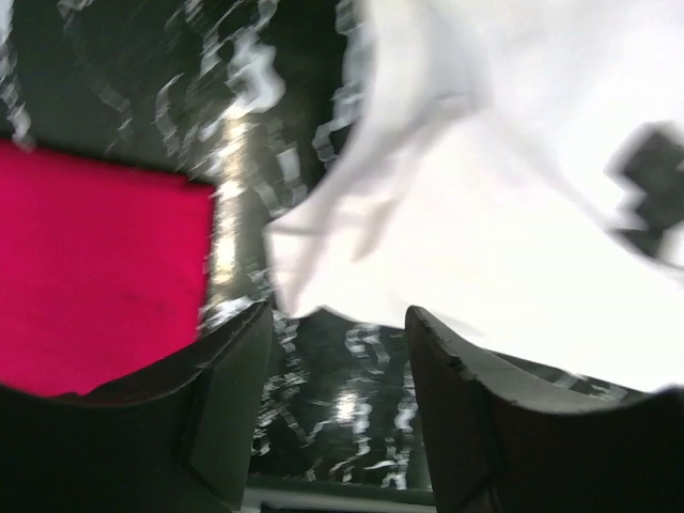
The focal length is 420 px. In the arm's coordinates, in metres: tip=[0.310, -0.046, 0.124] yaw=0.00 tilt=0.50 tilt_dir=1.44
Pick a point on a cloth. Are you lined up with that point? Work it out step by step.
Cloth: at (105, 245)
Where the gripper would land: (326, 225)
Gap right in the image ≈ -0.125 m
Gap up in the image ≈ -0.007 m
Image right, in the arm's axes = (cos(yaw), sin(yaw)) = (cos(0.00), sin(0.00)) = (1.000, 0.000)
Image up, in the arm's axes = (-sin(yaw), cos(yaw)) = (0.000, 1.000)
Move = gap right × image right + gap up × image up = -0.125 × (1.000, 0.000) + (-0.007) × (0.000, 1.000) = (-0.125, -0.007) m
Goal = tip + move = (0.310, -0.046) + (-0.125, -0.007) = (0.185, -0.053) m
Length of the move = √((-0.125)² + (-0.007)²) = 0.125 m
Lined up (within 0.02 m)? 0.125 ≥ 0.02, so no
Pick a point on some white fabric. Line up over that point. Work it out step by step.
White fabric: at (468, 200)
Where the gripper would land: (326, 225)
Gap right in the image ≈ 0.086 m
Gap up in the image ≈ 0.016 m
Image right, in the arm's axes = (cos(yaw), sin(yaw)) = (cos(0.00), sin(0.00)) = (1.000, 0.000)
Image up, in the arm's axes = (-sin(yaw), cos(yaw)) = (0.000, 1.000)
Move = gap right × image right + gap up × image up = 0.086 × (1.000, 0.000) + 0.016 × (0.000, 1.000) = (0.086, 0.016) m
Goal = tip + move = (0.310, -0.046) + (0.086, 0.016) = (0.396, -0.030) m
Length of the move = √(0.086² + 0.016²) = 0.087 m
Already lined up (within 0.02 m)? 0.087 ≥ 0.02, so no
